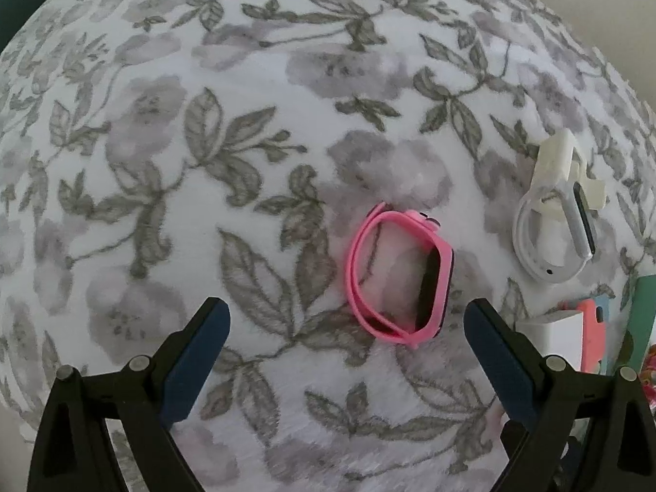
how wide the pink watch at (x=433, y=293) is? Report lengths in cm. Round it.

About 5 centimetres

